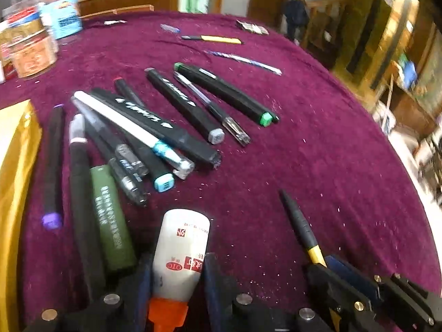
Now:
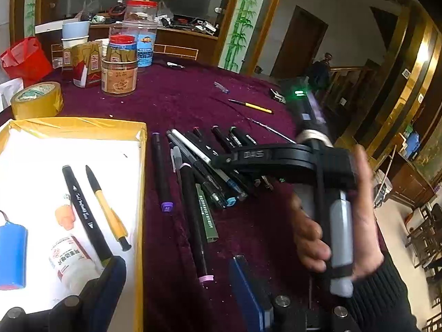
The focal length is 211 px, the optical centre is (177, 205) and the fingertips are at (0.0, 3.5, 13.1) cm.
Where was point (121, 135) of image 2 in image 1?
[3, 126]
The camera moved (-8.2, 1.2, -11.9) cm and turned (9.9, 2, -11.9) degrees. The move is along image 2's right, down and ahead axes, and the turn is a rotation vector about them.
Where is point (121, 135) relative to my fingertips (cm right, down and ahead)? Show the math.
Same point in image 1: (3, 126)
Lens distortion: too large to triangulate
Depth ≈ 29.0 cm
Right of the camera ≈ -8.2 cm
Down from the camera ≈ -10.2 cm
Offset = (right, down, depth) - fingertips = (-8.2, -10.2, 29.0) - (0.0, 3.5, 13.1) = (-8.2, -13.7, 15.9) cm
Would the fingertips close on that exact spot? no
